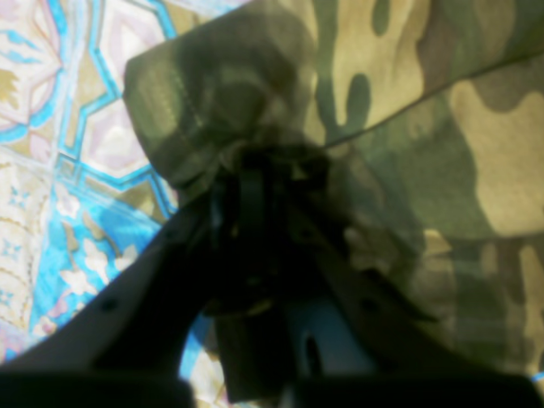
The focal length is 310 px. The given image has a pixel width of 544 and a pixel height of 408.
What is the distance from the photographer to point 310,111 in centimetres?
10.3

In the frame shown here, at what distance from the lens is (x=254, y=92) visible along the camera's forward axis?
10.0 centimetres

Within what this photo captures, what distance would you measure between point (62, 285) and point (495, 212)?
0.583 ft

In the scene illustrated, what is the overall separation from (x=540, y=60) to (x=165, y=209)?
0.429 feet

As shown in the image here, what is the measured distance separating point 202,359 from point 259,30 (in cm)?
13.6

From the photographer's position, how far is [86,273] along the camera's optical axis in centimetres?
13.7

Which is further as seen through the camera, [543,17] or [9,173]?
[9,173]

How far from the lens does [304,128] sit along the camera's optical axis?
0.104 meters

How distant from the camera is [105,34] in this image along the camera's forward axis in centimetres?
11.0

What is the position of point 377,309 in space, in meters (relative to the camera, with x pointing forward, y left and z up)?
(0.068, -0.022, -0.023)

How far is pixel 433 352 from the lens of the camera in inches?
2.30

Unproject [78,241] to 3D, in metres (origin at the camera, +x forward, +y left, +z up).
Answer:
(0.134, 0.089, -0.017)

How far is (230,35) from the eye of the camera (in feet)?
0.312

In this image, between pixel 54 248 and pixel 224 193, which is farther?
pixel 54 248

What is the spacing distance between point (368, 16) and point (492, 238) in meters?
0.079

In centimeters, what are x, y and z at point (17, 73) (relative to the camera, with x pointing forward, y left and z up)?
(11.8, 10.5, 5.4)

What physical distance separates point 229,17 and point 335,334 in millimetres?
95

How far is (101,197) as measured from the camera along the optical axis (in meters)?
0.127

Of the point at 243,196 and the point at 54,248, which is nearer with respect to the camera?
the point at 243,196

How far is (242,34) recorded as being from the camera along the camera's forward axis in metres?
0.095

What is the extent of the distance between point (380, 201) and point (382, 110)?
0.029 metres
